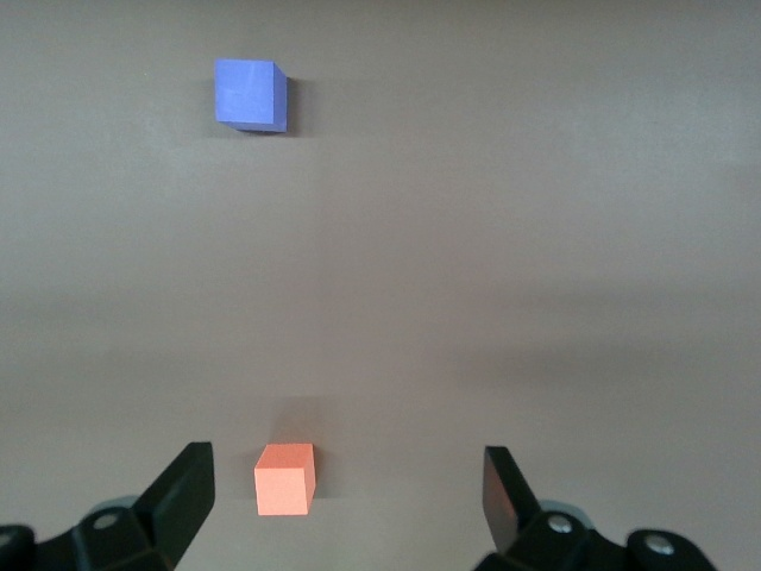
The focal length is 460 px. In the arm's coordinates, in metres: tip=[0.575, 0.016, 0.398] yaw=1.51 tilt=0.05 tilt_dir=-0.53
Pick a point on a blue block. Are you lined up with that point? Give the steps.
Blue block: pixel (250, 86)
Where the gripper would land: (379, 282)
Offset right in the image ≈ -0.126 m
Offset up in the image ≈ 0.213 m
Image right, in the arm's axes = (cos(yaw), sin(yaw)) = (cos(1.51), sin(1.51)) = (0.061, 0.998)
Image up, in the arm's axes = (-sin(yaw), cos(yaw)) = (-0.998, 0.061)
Move = offset right × image right + offset up × image up = -0.126 × (0.061, 0.998) + 0.213 × (-0.998, 0.061) = (-0.220, -0.113) m
New position = tip + move = (0.575, 0.016) + (-0.220, -0.113) = (0.355, -0.097) m
Length of the move = √((-0.220)² + (-0.113)²) = 0.247 m
Lined up (within 0.02 m)? 0.247 ≥ 0.02, so no
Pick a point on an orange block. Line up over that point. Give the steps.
Orange block: pixel (283, 470)
Where the gripper would land: (379, 282)
Offset right in the image ≈ -0.116 m
Offset up in the image ≈ -0.216 m
Image right, in the arm's axes = (cos(yaw), sin(yaw)) = (cos(1.51), sin(1.51)) = (0.061, 0.998)
Image up, in the arm's axes = (-sin(yaw), cos(yaw)) = (-0.998, 0.061)
Move = offset right × image right + offset up × image up = -0.116 × (0.061, 0.998) + (-0.216) × (-0.998, 0.061) = (0.208, -0.129) m
New position = tip + move = (0.575, 0.016) + (0.208, -0.129) = (0.783, -0.113) m
Length of the move = √(0.208² + (-0.129)²) = 0.245 m
Lined up before the move (within 0.02 m)? 0.245 ≥ 0.02, so no
